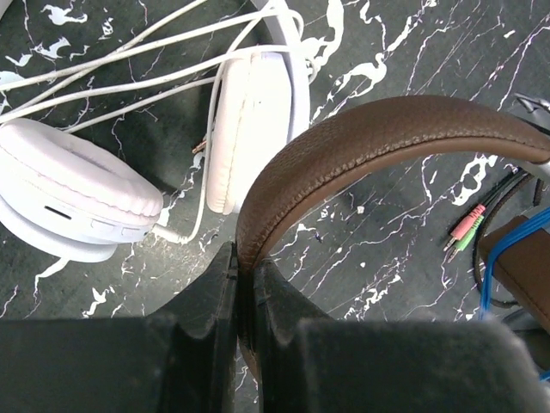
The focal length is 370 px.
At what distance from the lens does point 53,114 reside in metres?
0.218

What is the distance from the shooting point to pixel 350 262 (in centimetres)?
30.7

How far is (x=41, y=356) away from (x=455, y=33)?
31.2cm

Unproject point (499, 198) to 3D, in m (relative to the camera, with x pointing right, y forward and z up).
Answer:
(0.191, 0.327, 0.007)

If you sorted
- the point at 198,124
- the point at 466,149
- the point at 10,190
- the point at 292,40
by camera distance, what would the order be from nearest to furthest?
the point at 466,149 < the point at 10,190 < the point at 292,40 < the point at 198,124

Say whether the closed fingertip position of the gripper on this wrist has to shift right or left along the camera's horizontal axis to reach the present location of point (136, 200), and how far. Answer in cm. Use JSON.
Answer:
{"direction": "left", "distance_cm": 5.9}

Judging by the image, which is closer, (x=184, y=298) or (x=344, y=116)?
(x=184, y=298)

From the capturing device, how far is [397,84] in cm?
27.1

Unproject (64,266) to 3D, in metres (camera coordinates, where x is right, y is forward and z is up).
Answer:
(-0.147, 0.247, -0.041)

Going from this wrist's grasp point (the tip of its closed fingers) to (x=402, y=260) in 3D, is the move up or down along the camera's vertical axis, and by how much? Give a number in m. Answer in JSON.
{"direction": "down", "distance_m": 0.026}

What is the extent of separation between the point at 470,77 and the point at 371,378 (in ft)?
1.009

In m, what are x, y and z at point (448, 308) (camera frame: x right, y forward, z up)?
(0.159, 0.351, -0.094)

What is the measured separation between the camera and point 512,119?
0.368 ft

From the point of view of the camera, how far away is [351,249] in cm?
30.4

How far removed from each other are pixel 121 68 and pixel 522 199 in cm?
33.5

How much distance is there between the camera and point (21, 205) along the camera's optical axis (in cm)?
16.4

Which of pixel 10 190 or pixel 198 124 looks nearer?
pixel 10 190

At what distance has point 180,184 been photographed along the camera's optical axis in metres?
0.252

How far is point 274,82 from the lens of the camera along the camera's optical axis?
0.584ft

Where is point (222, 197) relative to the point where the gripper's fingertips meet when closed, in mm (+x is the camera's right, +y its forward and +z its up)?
(-17, 51, 24)

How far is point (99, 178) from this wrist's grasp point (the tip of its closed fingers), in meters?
0.083

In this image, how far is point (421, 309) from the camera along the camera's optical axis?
1.125 ft

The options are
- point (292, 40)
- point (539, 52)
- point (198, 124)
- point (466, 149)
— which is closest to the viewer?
point (466, 149)

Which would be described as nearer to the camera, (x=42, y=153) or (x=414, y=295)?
(x=42, y=153)

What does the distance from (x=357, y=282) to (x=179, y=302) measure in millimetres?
250

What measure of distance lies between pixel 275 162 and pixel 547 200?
324 mm

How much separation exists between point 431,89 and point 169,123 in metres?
0.190
